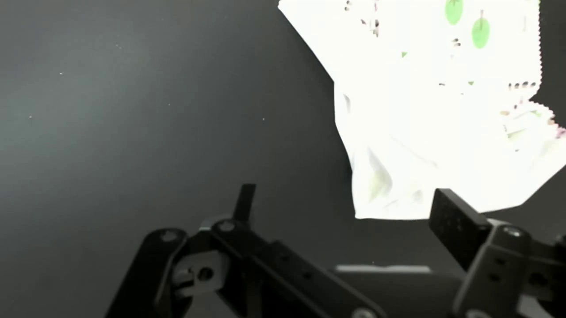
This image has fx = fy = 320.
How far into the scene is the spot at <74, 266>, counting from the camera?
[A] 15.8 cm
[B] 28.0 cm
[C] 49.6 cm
[B]
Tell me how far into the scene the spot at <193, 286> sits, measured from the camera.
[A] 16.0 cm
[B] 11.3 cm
[B]
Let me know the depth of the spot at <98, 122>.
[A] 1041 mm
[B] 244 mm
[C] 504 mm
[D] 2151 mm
[B]
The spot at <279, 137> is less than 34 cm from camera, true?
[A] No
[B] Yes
[B]
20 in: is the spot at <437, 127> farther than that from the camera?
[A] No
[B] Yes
[A]
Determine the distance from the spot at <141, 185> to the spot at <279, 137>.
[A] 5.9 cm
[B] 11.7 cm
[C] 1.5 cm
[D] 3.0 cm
[B]
